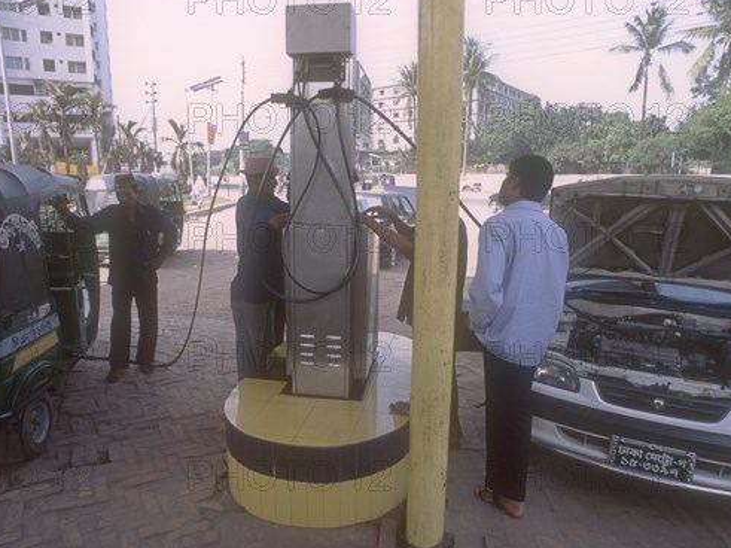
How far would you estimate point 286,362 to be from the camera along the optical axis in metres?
3.82

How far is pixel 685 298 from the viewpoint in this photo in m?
4.26

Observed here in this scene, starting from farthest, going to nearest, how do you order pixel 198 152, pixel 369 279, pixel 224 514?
pixel 198 152 → pixel 369 279 → pixel 224 514

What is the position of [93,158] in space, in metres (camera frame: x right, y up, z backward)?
(-25.20, 10.68, -46.67)

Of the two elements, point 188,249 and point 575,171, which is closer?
point 188,249

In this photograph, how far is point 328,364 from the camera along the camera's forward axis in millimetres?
3440

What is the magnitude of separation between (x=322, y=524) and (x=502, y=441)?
1144 mm

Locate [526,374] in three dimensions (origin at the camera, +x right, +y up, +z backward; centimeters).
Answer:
(90, -56, -299)

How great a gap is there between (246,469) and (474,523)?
1365 millimetres

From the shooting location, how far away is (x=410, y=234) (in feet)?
11.3

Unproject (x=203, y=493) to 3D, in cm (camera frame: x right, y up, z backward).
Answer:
(-104, -140, -329)

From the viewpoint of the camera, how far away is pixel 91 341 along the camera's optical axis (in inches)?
193

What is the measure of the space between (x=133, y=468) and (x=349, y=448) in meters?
1.72

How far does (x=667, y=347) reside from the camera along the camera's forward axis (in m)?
3.84

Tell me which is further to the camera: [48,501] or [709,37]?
[709,37]

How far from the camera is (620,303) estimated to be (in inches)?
167

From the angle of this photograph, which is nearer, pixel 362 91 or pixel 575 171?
pixel 362 91

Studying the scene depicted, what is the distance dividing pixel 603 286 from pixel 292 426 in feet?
9.48

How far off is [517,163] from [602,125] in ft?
115

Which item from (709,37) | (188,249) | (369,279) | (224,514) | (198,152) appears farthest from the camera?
(198,152)

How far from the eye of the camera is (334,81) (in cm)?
319

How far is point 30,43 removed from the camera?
144 feet

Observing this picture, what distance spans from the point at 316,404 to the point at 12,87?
53.6 m
